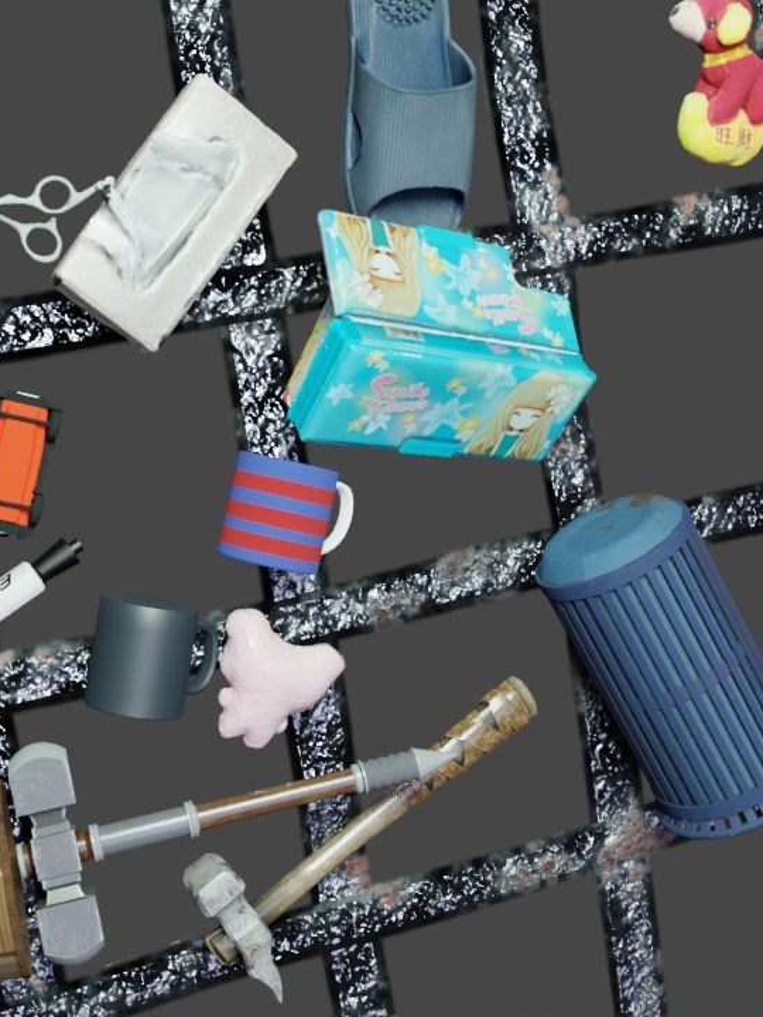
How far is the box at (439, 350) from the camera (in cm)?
94.9
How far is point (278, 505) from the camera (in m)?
0.917
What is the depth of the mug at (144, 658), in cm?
93.3
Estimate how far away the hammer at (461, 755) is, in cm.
100.9
